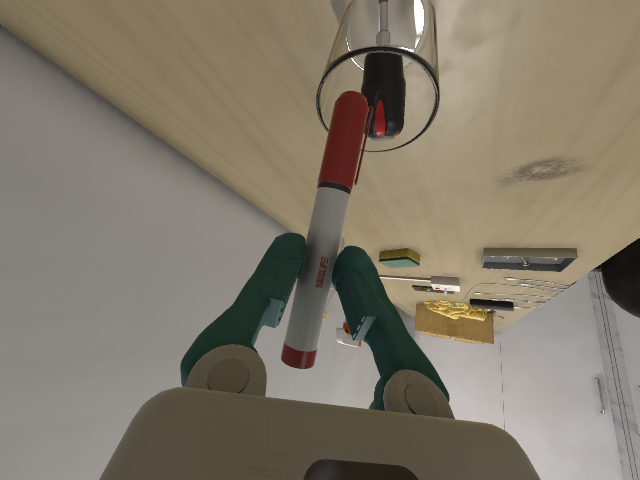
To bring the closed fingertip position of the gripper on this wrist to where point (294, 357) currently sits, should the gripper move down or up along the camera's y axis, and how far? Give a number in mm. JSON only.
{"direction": "down", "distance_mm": 45}

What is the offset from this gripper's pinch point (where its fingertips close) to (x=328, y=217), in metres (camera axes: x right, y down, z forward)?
(0.004, -0.020, -0.007)

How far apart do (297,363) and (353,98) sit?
0.128m

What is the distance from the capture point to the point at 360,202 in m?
0.466

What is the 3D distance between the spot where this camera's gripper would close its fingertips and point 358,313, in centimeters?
3.8

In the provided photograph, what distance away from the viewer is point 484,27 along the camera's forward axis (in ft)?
0.609

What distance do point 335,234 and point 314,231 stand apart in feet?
0.033

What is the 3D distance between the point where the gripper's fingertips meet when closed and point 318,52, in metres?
0.208

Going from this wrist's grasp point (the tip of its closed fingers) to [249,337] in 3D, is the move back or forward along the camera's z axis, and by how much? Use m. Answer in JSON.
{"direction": "back", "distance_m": 0.052}

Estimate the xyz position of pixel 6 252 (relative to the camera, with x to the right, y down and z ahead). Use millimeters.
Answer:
(-334, 13, 261)

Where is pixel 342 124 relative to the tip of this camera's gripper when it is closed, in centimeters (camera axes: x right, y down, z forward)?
(1.1, -6.5, -0.5)

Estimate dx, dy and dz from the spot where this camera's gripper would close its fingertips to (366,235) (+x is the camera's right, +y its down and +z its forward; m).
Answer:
(0.117, -0.020, 0.491)

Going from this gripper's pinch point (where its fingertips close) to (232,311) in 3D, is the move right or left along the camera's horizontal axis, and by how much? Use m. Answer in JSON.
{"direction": "left", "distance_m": 0.027}

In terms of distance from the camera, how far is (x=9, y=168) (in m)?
0.263

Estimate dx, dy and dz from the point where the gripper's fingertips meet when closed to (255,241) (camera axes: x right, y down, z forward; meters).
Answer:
(-0.150, -0.006, 0.448)

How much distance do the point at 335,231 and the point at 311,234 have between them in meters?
0.012

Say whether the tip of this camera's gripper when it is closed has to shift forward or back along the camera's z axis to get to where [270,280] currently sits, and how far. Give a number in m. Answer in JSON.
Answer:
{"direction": "back", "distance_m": 0.033}

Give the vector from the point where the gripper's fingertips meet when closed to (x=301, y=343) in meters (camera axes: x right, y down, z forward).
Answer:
(-0.008, 0.039, -0.009)

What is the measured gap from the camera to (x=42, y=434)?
0.926 ft

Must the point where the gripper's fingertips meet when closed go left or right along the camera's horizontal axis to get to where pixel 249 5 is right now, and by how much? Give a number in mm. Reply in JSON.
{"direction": "left", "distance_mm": 58}
